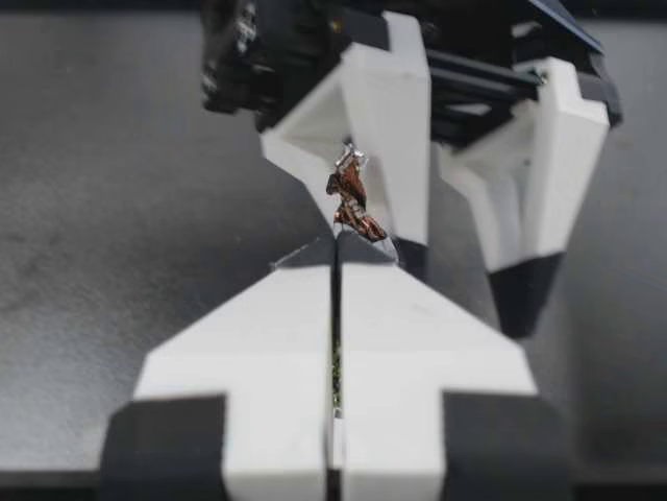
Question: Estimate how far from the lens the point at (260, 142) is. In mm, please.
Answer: 454 mm

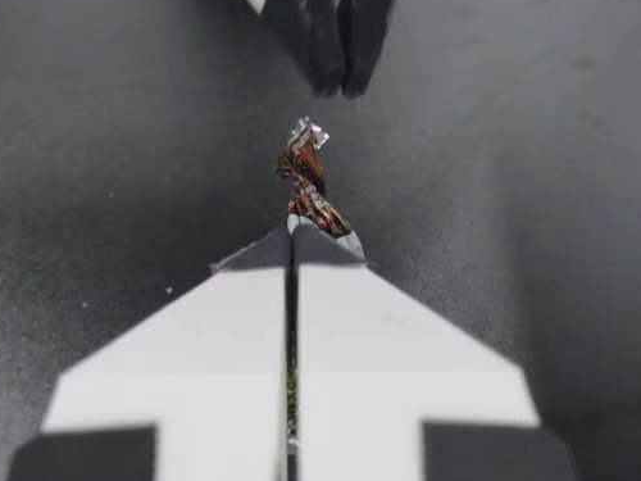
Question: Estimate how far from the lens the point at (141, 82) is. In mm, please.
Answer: 442 mm

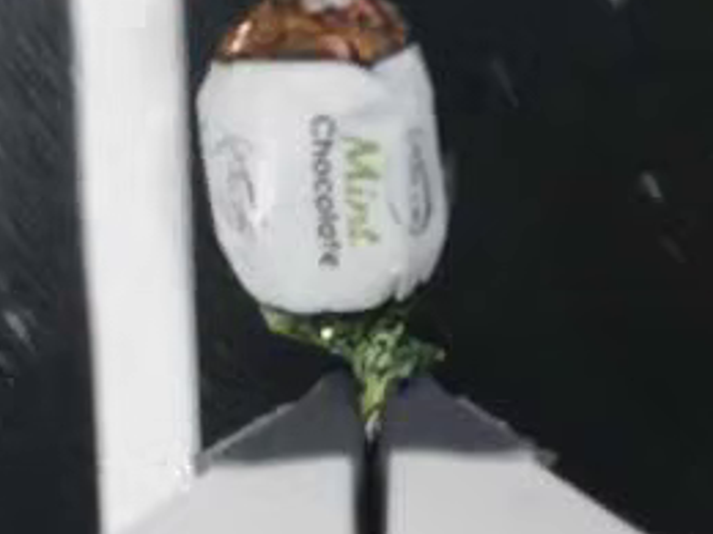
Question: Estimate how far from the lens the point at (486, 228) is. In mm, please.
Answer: 157 mm

